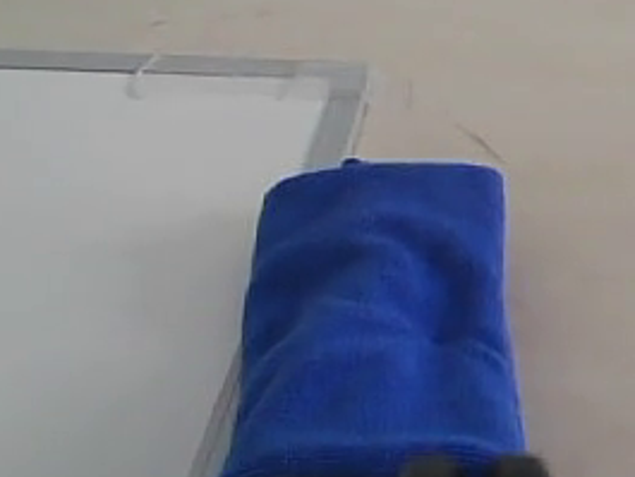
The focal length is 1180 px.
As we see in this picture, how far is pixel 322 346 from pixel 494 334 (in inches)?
2.17

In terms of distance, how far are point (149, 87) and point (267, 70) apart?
52mm

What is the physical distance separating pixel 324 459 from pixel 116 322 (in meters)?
0.135

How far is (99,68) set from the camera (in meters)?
0.561

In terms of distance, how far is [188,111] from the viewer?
522 millimetres

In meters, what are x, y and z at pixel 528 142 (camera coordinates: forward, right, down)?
(0.480, 0.086, -0.040)

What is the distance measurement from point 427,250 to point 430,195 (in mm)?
24

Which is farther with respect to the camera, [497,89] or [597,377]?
[497,89]

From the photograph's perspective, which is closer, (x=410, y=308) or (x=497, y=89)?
(x=410, y=308)

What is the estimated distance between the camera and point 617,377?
366 millimetres

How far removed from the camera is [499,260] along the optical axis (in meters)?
0.376

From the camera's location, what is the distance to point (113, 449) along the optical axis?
36.7 cm

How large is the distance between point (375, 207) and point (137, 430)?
0.100 m

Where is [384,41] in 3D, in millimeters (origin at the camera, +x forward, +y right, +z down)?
(561, 32, -93)

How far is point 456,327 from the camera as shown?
0.359m

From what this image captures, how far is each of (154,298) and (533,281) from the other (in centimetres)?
13.1

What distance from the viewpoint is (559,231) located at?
1.408 feet

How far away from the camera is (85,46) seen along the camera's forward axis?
0.582 m

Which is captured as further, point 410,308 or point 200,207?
point 200,207

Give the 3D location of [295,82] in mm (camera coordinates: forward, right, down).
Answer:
(535, -9, -70)

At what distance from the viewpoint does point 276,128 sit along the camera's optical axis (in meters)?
0.505
